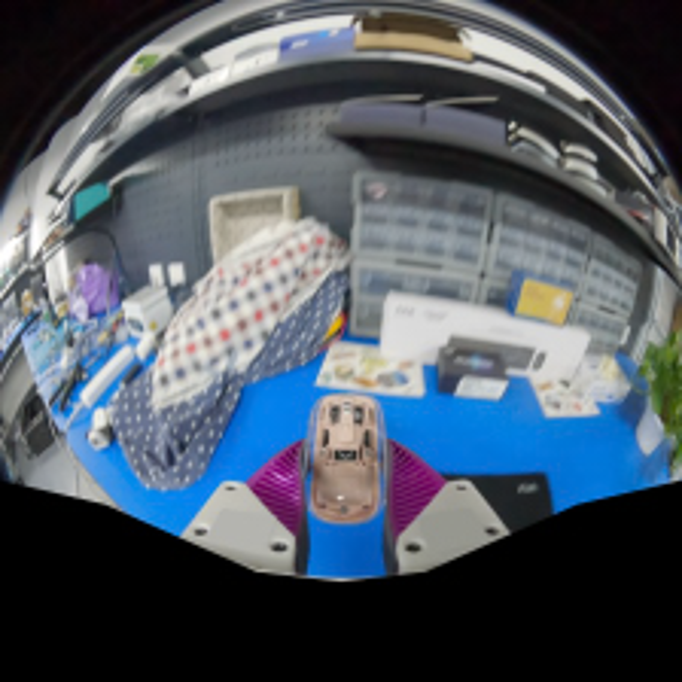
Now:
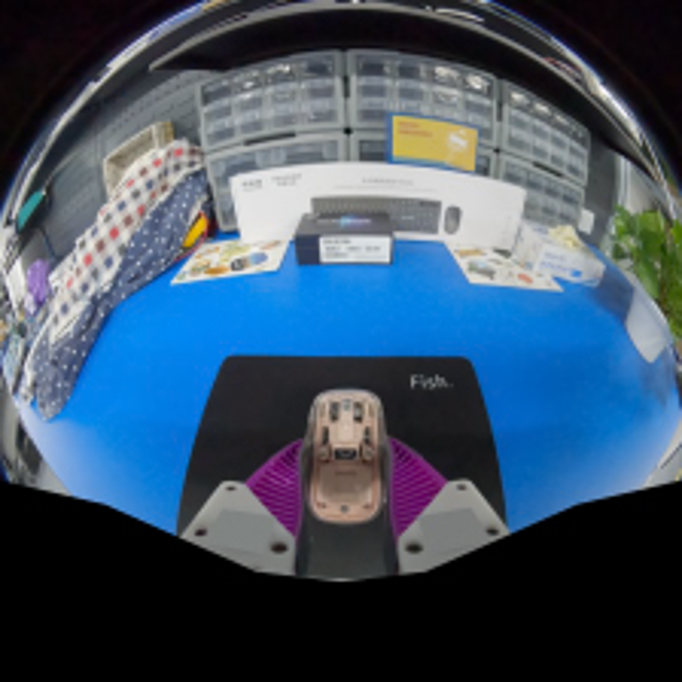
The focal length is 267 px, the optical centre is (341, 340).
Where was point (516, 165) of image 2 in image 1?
[587, 311]
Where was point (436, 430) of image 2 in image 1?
[531, 514]
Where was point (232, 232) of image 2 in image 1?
[365, 338]
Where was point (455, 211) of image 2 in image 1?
[542, 355]
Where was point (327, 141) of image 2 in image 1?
[465, 281]
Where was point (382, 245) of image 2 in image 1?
[499, 387]
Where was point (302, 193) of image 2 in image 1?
[444, 329]
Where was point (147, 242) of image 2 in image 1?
[292, 334]
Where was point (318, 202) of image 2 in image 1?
[455, 340]
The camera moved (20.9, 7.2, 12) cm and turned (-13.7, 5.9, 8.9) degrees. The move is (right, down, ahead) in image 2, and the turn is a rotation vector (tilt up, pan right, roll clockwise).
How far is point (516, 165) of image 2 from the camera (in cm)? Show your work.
Match in image 1: (587, 311)
Lens distortion: too large to triangulate
Depth ≈ 35.7 cm
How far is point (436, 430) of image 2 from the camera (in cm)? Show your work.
Match in image 1: (531, 514)
Lens distortion: too large to triangulate
Depth ≈ 20.7 cm
